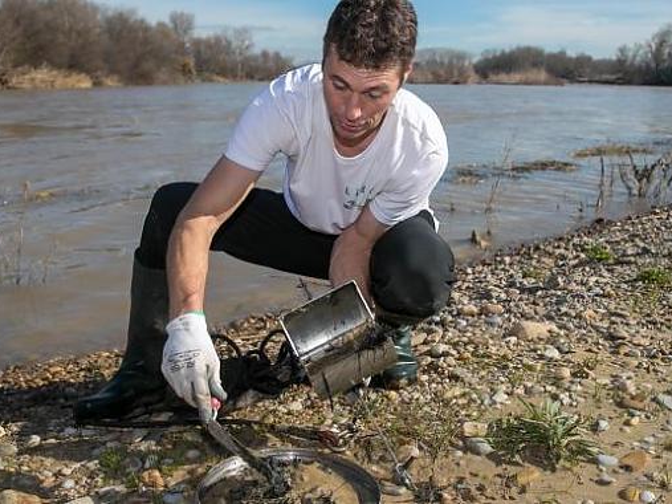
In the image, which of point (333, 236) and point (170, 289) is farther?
point (333, 236)

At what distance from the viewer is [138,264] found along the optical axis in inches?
111

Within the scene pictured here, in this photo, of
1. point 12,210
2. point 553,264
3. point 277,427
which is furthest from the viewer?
point 12,210

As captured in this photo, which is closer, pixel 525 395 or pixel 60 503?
pixel 60 503

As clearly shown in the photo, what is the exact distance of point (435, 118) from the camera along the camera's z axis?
280cm

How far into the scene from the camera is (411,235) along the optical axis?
2741 millimetres

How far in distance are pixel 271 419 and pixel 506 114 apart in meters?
23.1

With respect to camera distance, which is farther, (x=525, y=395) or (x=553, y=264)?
(x=553, y=264)

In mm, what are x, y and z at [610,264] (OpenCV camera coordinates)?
(1783, 82, 5376)

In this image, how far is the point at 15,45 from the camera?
40318mm

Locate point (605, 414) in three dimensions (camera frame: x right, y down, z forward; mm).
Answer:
(894, 541, 2747)

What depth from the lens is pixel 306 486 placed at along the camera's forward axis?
2.33m

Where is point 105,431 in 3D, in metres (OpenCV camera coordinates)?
(-0.77, 0.60, 2.65)

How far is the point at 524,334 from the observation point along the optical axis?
363cm

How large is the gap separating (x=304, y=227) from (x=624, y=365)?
1375mm

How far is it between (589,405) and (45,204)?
6.70 meters

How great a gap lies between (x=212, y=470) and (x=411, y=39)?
138 centimetres

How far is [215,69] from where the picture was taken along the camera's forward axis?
2938 inches

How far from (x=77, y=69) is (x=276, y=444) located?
48223mm

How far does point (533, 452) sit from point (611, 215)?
22.2 ft

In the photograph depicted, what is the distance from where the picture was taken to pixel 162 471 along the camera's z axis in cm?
238

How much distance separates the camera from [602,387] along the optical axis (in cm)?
295

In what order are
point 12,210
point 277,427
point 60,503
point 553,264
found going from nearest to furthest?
point 60,503, point 277,427, point 553,264, point 12,210
